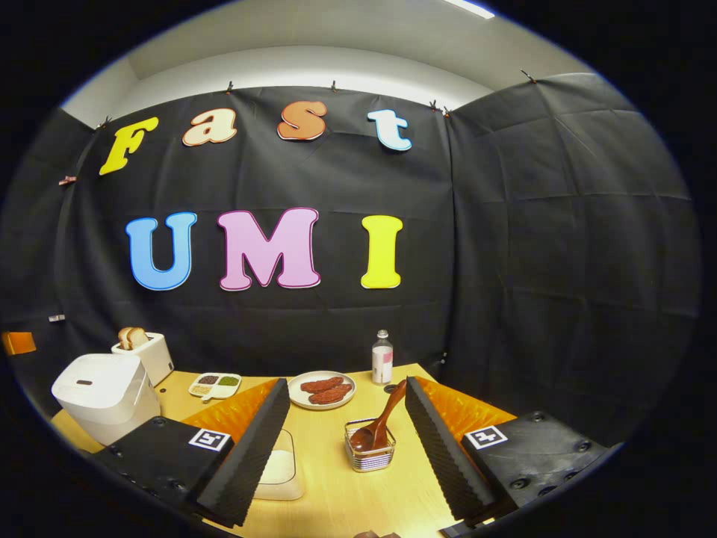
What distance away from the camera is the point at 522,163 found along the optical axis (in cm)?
69.7

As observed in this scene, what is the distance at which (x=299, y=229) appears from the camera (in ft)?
2.639

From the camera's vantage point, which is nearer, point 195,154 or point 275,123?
point 195,154

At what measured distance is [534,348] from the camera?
0.632 meters

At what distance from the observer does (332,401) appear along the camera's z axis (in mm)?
543

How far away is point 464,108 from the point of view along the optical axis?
0.902 meters

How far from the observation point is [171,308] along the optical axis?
650 mm

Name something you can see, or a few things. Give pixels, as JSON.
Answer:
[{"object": "rice cooker", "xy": [105, 394]}, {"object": "wire chopstick holder", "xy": [370, 447]}]

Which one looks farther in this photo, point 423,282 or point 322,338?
point 423,282

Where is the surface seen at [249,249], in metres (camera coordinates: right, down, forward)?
(-0.366, -0.078, 0.749)

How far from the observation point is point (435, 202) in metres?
0.998

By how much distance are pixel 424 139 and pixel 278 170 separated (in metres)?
0.740

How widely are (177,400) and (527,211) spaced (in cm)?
136.9

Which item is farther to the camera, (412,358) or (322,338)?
(412,358)

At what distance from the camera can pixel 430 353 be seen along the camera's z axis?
100.2 centimetres

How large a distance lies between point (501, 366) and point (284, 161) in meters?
1.208

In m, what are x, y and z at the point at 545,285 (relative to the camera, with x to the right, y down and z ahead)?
(0.650, 0.056, 0.638)

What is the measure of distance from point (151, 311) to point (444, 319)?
1218 mm
